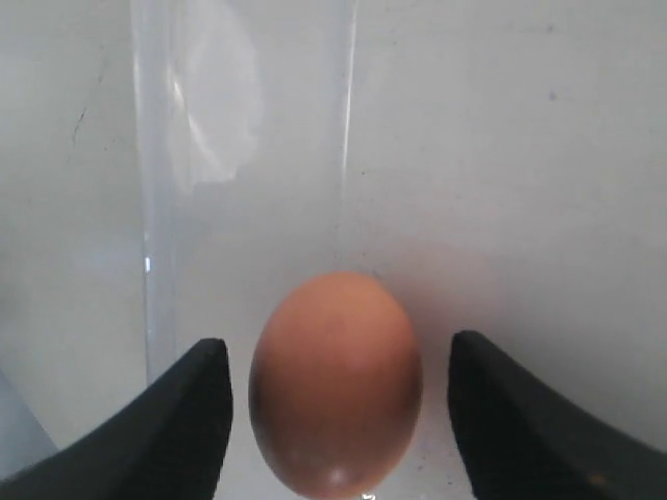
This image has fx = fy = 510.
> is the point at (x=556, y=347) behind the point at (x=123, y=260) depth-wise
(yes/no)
No.
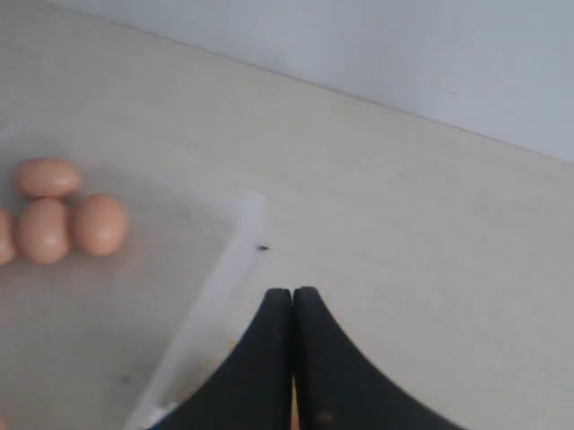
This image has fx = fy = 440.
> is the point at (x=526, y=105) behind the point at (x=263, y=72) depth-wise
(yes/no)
No.
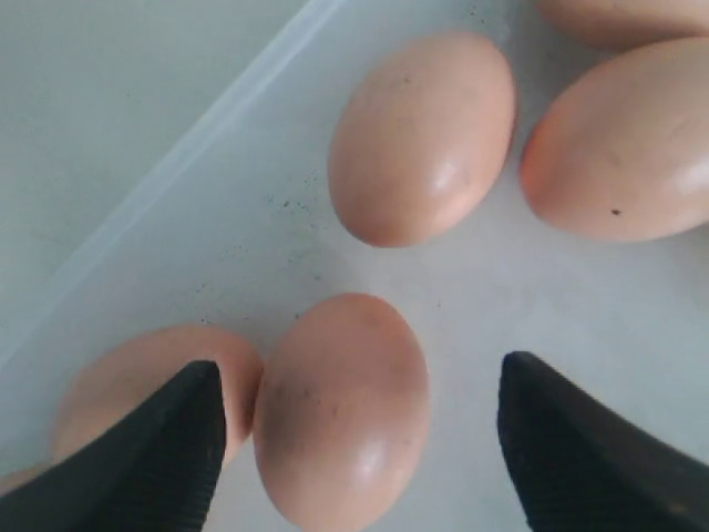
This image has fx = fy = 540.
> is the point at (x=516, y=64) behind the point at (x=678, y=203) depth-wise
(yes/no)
Yes.
